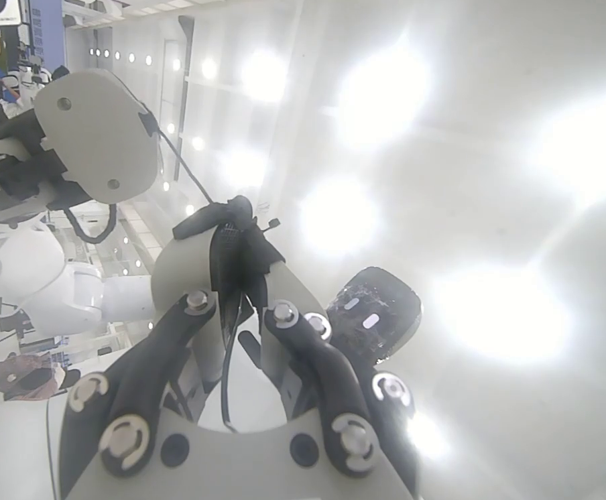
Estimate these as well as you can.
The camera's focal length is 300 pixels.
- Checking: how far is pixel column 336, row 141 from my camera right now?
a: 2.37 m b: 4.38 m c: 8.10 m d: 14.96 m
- b: 4.38 m
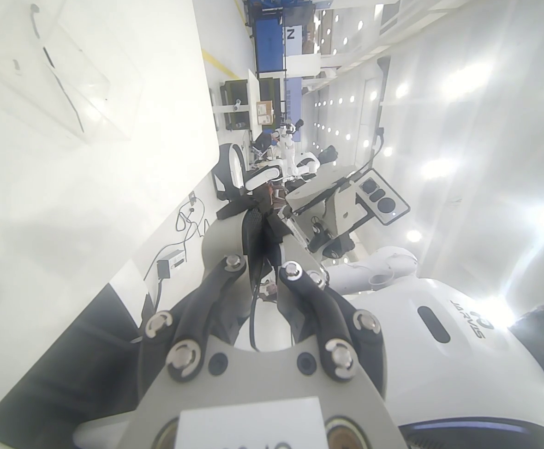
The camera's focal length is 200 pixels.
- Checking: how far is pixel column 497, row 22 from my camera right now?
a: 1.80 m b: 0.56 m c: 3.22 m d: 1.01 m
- c: 3.22 m
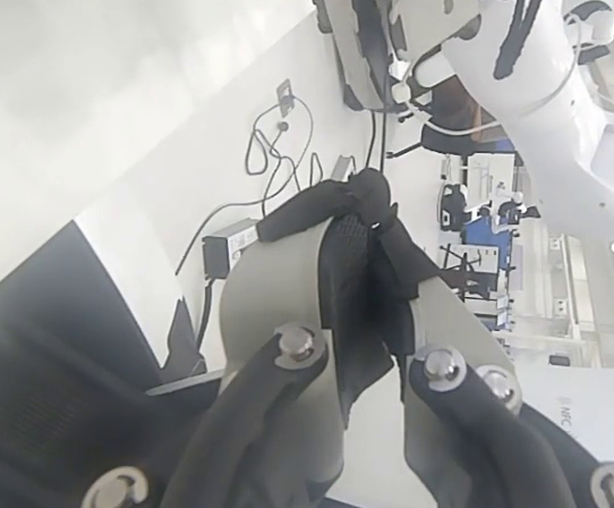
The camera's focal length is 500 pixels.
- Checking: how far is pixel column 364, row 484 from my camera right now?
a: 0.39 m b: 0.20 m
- a: 0.39 m
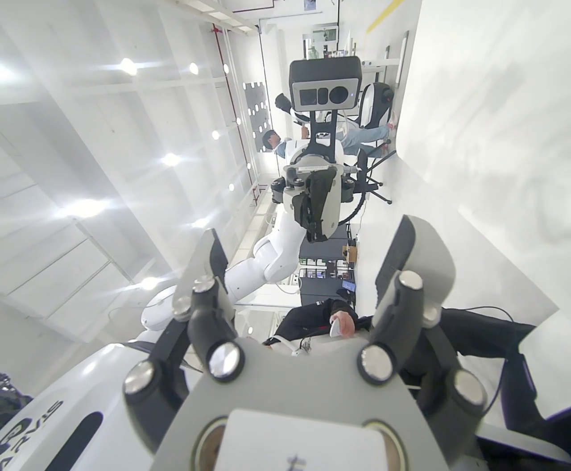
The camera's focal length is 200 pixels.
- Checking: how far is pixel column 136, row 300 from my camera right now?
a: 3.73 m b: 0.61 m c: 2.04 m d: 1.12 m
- a: 3.73 m
